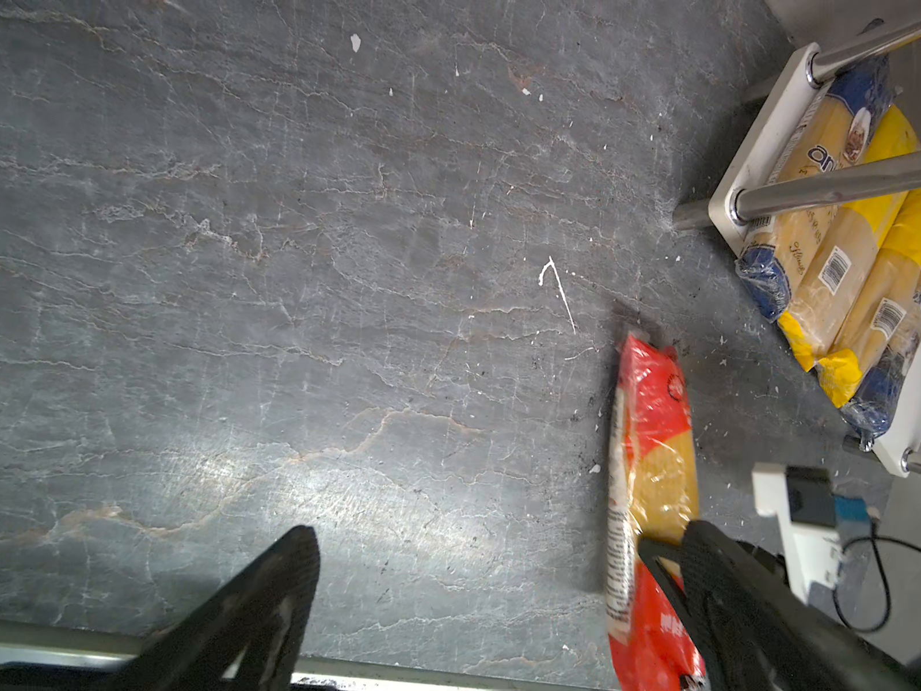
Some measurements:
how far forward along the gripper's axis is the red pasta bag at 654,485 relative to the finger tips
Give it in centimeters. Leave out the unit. 17.7
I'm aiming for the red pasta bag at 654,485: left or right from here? right
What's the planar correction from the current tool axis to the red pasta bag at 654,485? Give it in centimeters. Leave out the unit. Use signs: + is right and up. 13.3, -17.4
